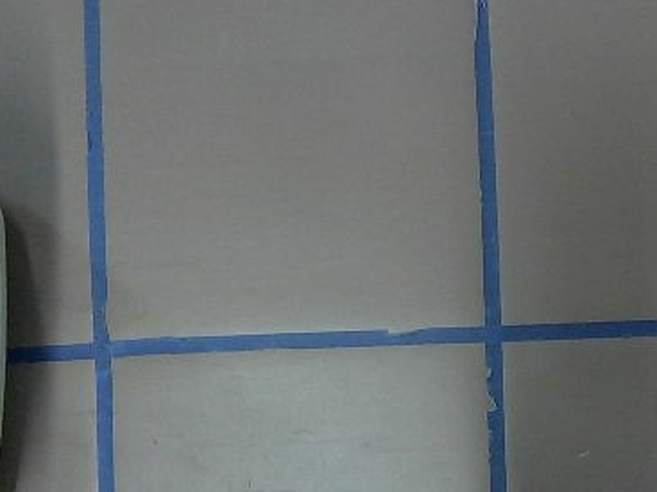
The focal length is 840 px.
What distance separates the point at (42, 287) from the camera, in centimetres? Approx. 52.8 centimetres.
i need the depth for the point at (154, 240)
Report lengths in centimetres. Approx. 51.9 centimetres.
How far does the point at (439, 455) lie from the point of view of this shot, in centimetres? Approx. 48.4 centimetres.
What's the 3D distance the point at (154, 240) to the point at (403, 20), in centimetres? Approx. 19.7 centimetres.
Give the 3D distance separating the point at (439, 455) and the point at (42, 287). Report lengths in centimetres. Approx. 25.9 centimetres.
